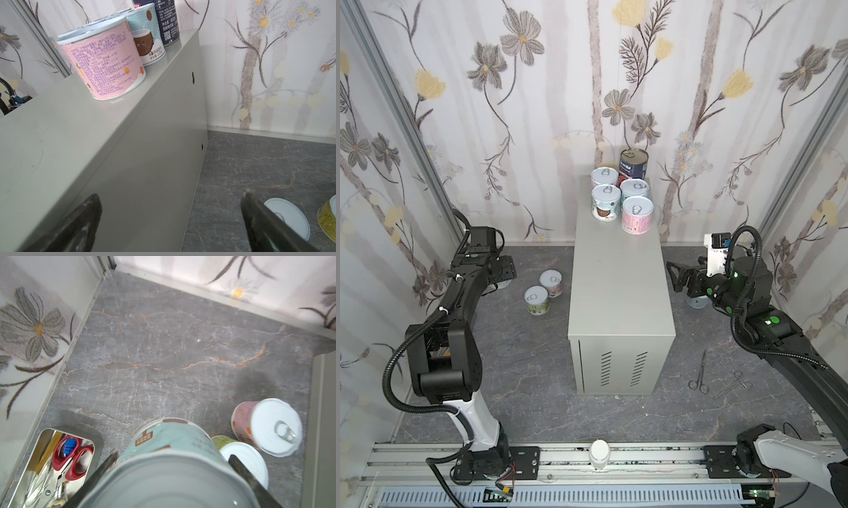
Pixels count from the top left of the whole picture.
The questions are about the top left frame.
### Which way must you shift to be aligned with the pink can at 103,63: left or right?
Left.

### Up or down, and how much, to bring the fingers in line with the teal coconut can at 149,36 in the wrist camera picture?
Up 3.8 in.

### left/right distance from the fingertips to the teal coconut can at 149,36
Left 1.1 in.

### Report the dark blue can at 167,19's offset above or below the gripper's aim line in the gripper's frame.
Up 4.8 in.

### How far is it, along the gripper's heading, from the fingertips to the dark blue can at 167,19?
Roughly 8.8 in.

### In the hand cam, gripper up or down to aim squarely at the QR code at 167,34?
Up.

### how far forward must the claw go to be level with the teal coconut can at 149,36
Roughly 6.3 in.

